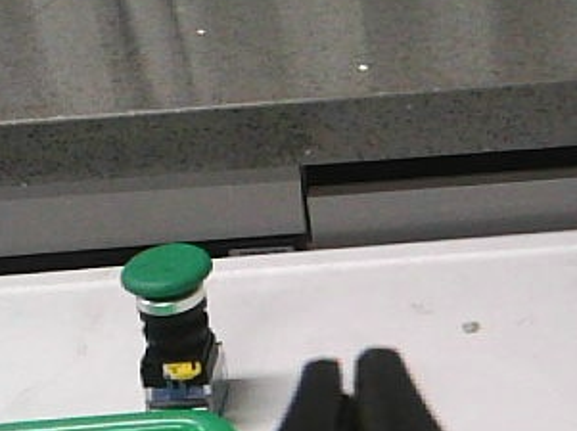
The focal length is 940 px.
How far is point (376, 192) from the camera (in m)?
0.551
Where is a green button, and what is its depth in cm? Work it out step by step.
Location: (163, 274)
Opposite edges: (123, 272), (209, 272)
Size in pixels = 209 − 123 = 86 px
Actual size ≈ 3.7 cm
Depth = focal length × actual size / size in pixels = 940 × 3.7 / 86 = 40.4 cm
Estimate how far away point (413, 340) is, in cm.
46.9
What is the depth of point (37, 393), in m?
0.456
